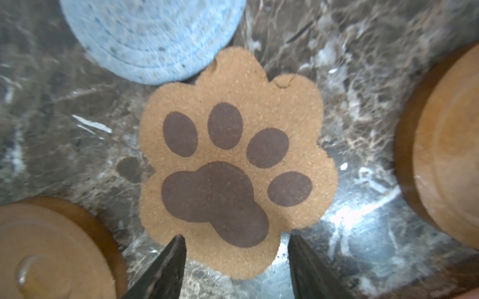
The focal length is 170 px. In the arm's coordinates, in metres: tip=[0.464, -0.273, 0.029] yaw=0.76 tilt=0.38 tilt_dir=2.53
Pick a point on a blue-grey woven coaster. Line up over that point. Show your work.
Blue-grey woven coaster: pixel (155, 41)
Spot straight below the gripper: (237, 237)
Error right in the image ≈ -0.044 m
Error up in the image ≈ 0.106 m
Image right, in the arm's axes = (cos(yaw), sin(yaw)) = (cos(0.76), sin(0.76)) = (0.725, 0.689)
Image up, in the arm's axes = (-sin(yaw), cos(yaw)) = (-0.689, 0.725)
Move = error right × image right + error up × image up = -0.044 × (0.725, 0.689) + 0.106 × (-0.689, 0.725) = (-0.105, 0.047) m
Goal = tip + move = (0.464, -0.273) + (-0.105, 0.047) = (0.359, -0.226) m
Distance to move = √((-0.105)² + 0.047²) = 0.115 m
Lined up before moving (within 0.02 m)? 0.115 ≥ 0.02, so no
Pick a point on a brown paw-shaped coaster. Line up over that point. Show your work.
Brown paw-shaped coaster: pixel (243, 181)
Spot straight below the gripper: (237, 237)
Error right in the image ≈ 0.004 m
Error up in the image ≈ 0.033 m
Image right, in the arm's axes = (cos(yaw), sin(yaw)) = (cos(0.76), sin(0.76)) = (0.725, 0.689)
Image up, in the arm's axes = (-sin(yaw), cos(yaw)) = (-0.689, 0.725)
Move = error right × image right + error up × image up = 0.004 × (0.725, 0.689) + 0.033 × (-0.689, 0.725) = (-0.020, 0.027) m
Goal = tip + move = (0.464, -0.273) + (-0.020, 0.027) = (0.444, -0.246) m
Distance to move = √((-0.020)² + 0.027²) = 0.034 m
Lined up before moving (within 0.02 m)? 0.034 ≥ 0.02, so no
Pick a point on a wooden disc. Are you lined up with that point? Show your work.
Wooden disc: pixel (54, 264)
Spot straight below the gripper: (237, 237)
Error right in the image ≈ -0.120 m
Error up in the image ≈ -0.021 m
Image right, in the arm's axes = (cos(yaw), sin(yaw)) = (cos(0.76), sin(0.76)) = (0.725, 0.689)
Image up, in the arm's axes = (-sin(yaw), cos(yaw)) = (-0.689, 0.725)
Move = error right × image right + error up × image up = -0.120 × (0.725, 0.689) + (-0.021) × (-0.689, 0.725) = (-0.073, -0.098) m
Goal = tip + move = (0.464, -0.273) + (-0.073, -0.098) = (0.391, -0.371) m
Distance to move = √((-0.073)² + (-0.098)²) = 0.122 m
Lined up (within 0.02 m)? 0.122 ≥ 0.02, so no
